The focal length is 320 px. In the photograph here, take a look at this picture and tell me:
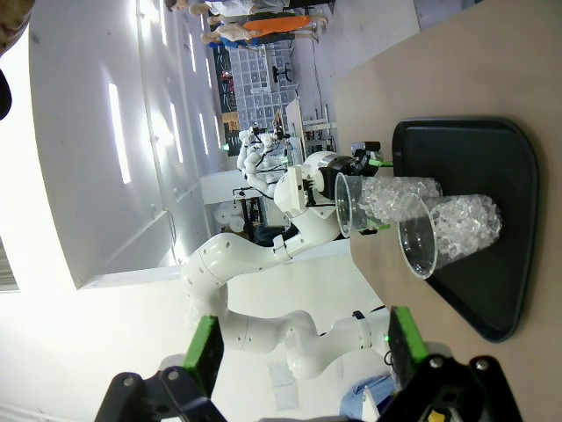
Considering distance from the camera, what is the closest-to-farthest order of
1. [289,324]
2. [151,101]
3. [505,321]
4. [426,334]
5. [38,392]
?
[505,321]
[426,334]
[289,324]
[38,392]
[151,101]

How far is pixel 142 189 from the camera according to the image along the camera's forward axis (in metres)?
3.418

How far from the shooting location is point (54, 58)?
1.727 metres

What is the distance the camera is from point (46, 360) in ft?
6.689

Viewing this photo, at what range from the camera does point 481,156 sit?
312mm

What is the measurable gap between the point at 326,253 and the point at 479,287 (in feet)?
5.327

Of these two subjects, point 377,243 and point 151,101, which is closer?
point 377,243

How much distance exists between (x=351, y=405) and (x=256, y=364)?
2.721 feet

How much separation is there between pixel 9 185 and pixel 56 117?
2.039ft

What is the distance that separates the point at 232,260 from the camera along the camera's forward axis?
795 mm

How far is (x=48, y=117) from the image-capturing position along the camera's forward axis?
5.725ft

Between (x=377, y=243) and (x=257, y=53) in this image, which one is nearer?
(x=377, y=243)

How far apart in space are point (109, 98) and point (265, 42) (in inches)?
98.99

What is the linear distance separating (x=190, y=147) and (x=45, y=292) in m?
4.087

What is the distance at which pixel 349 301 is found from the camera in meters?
2.013

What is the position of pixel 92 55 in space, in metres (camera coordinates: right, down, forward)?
(-1.772, -1.559, 2.297)

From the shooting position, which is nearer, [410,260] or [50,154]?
[410,260]

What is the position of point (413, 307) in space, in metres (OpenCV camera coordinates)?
(0.269, 0.174, 0.583)

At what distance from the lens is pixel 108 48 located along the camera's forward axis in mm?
2592

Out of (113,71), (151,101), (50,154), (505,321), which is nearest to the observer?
(505,321)

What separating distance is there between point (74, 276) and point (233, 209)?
4270 millimetres

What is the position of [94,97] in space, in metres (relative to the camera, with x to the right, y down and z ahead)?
(-1.717, -1.144, 2.386)

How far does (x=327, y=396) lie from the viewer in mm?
2234
